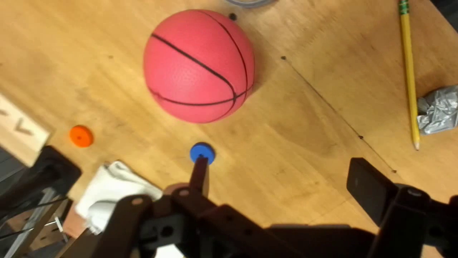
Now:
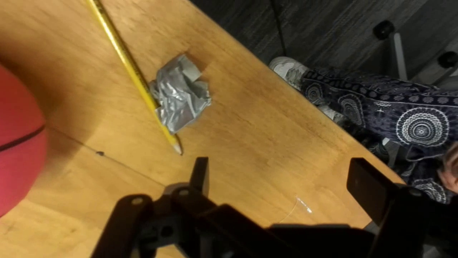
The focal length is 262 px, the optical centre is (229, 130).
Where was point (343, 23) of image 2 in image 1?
out of view
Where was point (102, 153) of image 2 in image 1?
[361, 137]
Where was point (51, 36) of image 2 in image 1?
[371, 62]
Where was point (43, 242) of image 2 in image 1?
[294, 185]
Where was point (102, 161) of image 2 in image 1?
[359, 142]
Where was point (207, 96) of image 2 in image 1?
out of view
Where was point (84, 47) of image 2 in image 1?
[386, 71]
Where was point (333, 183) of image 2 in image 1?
out of view
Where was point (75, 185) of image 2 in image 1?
[334, 153]
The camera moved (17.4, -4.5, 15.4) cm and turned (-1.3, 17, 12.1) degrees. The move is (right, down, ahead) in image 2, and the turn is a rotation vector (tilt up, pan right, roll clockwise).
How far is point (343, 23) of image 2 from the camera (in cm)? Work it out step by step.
In image 1: out of view, so can't triangulate
Estimated depth ≈ 113.7 cm
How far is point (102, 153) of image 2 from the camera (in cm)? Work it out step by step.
In image 1: (361, 137)
Lens distortion: small
Without the rotation = (361, 137) rotated by (1.3, -17, -12.1) degrees = (273, 113)
Disparity in x = 273 - 102 = 171 px
Pixels from centre = 273 - 229 = 44 px
Depth = (focal length · move right - pixels from centre · move ahead) / disparity = (262 · 17.4 - 44 · 15.4) / 171 = (4558.8 - 677.6) / 171 = 3881.2 / 171 = 22.7 cm
